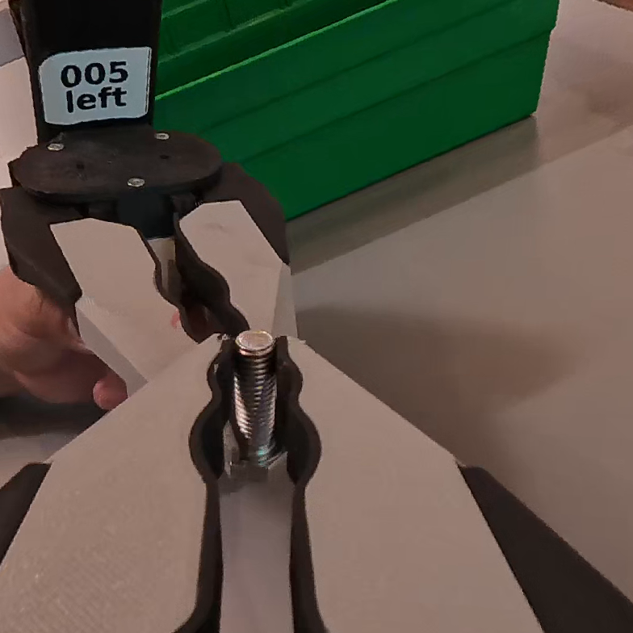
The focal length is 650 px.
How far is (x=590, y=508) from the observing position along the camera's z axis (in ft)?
0.777

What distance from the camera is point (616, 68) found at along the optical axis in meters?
0.474

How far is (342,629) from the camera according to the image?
0.222ft

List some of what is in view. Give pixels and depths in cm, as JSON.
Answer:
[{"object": "green bin", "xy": [363, 65], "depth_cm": 36.8}]

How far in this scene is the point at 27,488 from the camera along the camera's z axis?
8.5cm

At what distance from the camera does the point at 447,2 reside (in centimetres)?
36.8

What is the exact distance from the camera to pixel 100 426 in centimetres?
9.9
